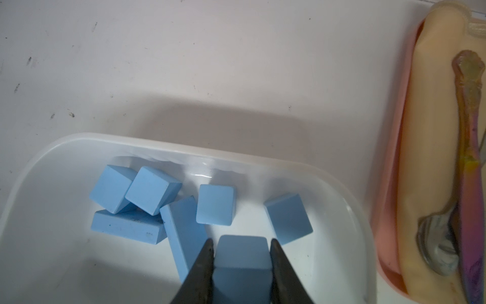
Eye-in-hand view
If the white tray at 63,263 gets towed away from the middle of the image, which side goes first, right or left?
Left
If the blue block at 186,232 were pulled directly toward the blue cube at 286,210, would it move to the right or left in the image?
Right
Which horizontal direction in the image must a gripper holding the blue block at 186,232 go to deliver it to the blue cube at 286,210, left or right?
Right
